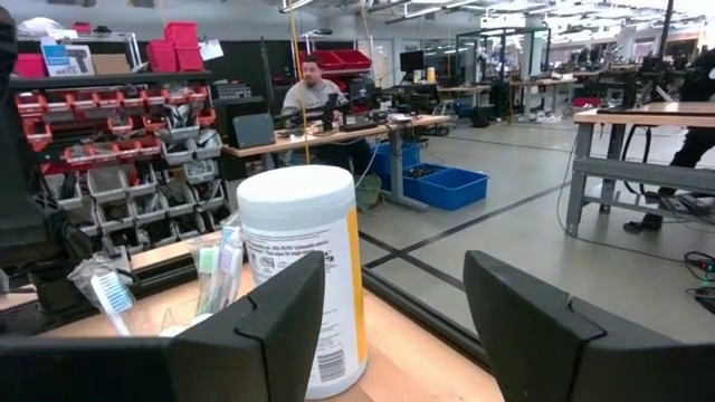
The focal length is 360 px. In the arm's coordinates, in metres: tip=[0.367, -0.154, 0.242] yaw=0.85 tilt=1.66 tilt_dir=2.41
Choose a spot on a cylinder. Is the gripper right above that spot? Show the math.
Cylinder: at (337, 286)
Where the gripper would land: below the picture
Error right in the picture ≈ -0.040 m
Error up in the picture ≈ 0.186 m
Picture right, in the arm's axes = (cos(yaw), sin(yaw)) = (cos(0.85), sin(0.85)) = (0.660, 0.751)
Picture up, in the arm's axes = (-sin(yaw), cos(yaw)) = (-0.751, 0.660)
Move = error right · picture right + error up · picture up = -0.040 · (0.660, 0.751) + 0.186 · (-0.751, 0.660) = (-0.166, 0.093) m
New position = tip + move = (0.367, -0.154) + (-0.166, 0.093) = (0.201, -0.061) m
Length of the move = √((-0.166)² + 0.093²) = 0.190 m
Lined up (within 0.02 m)? 0.190 ≥ 0.02, so no
